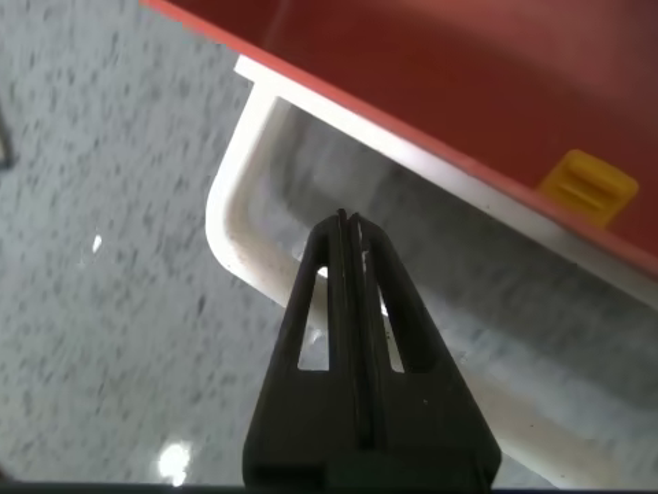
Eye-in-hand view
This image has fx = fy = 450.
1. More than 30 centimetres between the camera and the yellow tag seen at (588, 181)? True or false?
False.
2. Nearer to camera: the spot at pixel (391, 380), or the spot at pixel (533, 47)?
The spot at pixel (391, 380).
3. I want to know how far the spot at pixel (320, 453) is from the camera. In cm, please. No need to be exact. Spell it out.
Nine centimetres.
